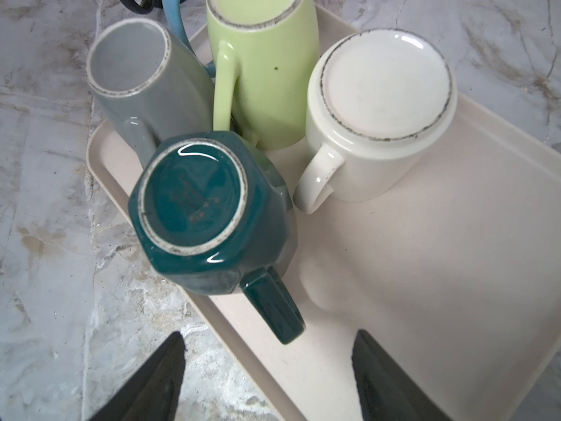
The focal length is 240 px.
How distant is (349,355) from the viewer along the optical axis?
176 mm

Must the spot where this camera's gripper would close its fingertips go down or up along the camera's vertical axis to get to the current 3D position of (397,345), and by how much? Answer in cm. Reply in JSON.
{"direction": "down", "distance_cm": 4.1}

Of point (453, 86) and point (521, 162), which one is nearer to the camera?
point (453, 86)

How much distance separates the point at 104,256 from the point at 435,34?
14.69 inches

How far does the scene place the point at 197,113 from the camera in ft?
0.493

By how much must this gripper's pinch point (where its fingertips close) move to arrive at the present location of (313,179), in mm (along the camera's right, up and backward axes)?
(24, 68, -49)

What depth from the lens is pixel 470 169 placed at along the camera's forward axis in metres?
0.199

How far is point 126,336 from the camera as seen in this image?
19.4 cm

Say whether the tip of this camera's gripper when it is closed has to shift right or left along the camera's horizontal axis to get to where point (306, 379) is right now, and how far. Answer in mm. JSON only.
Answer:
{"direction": "right", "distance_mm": 23}

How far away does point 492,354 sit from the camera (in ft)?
0.555

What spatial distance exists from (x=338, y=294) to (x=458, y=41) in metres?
0.248

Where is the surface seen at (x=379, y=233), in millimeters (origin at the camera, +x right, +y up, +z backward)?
(79, -17, -194)

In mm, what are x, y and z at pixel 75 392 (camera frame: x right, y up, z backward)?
(-170, -140, -187)

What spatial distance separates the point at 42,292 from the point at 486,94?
437 mm

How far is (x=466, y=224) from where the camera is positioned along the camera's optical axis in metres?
0.190

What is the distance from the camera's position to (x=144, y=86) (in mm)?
123

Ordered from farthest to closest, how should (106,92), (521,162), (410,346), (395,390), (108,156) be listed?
(108,156)
(521,162)
(410,346)
(106,92)
(395,390)

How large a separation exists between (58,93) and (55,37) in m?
0.084

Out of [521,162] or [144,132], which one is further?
[521,162]

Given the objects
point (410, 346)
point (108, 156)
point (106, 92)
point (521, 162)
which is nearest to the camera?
point (106, 92)

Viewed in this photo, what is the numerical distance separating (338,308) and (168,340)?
0.133 m

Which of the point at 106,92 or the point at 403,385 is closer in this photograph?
the point at 403,385

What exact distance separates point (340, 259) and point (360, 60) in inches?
5.07

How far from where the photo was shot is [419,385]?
0.168m

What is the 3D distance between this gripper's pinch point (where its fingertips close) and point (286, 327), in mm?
38

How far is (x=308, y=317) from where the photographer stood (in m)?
0.184

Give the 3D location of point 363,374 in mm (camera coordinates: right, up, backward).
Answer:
(30, -56, -88)
